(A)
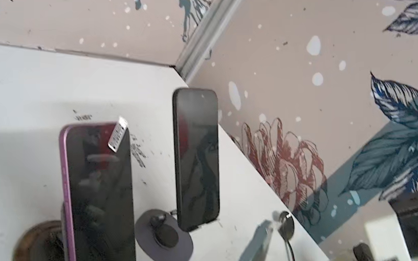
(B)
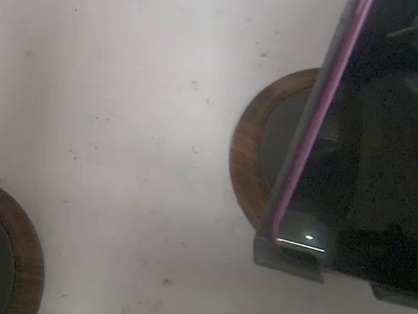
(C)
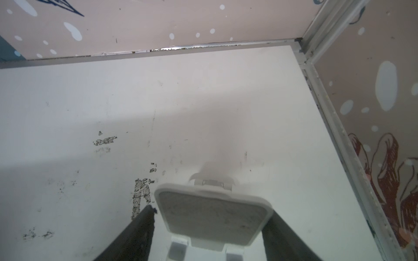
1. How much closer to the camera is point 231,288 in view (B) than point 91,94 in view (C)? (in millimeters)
40 millimetres
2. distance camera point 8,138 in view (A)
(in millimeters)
402 millimetres
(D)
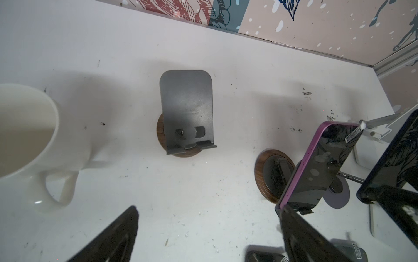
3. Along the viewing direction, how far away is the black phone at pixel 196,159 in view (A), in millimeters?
390 millimetres
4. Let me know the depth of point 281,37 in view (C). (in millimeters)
313 millimetres
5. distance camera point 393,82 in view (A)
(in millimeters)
646 millimetres
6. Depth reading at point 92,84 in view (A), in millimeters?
587 millimetres
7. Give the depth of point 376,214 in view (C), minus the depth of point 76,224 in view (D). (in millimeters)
41 millimetres
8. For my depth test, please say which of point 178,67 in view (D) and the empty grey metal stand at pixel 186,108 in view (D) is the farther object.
point 178,67 in view (D)
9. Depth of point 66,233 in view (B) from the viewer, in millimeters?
190 millimetres
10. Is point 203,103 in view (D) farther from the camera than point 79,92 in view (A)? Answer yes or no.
no
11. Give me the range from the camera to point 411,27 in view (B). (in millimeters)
143 millimetres
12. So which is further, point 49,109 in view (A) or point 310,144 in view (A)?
point 310,144 in view (A)
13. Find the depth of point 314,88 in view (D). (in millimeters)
399 millimetres
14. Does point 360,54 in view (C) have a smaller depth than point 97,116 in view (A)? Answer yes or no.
yes
